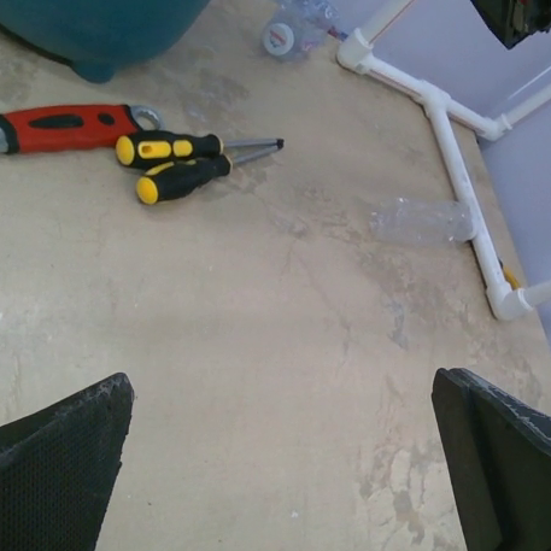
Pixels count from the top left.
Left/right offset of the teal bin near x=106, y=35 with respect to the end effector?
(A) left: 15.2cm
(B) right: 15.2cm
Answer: A
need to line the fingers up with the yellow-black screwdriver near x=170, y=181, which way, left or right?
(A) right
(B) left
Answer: B
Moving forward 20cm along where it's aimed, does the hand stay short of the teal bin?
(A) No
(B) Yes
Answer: B
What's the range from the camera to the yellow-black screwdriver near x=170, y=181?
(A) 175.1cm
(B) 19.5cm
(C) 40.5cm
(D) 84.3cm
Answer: C
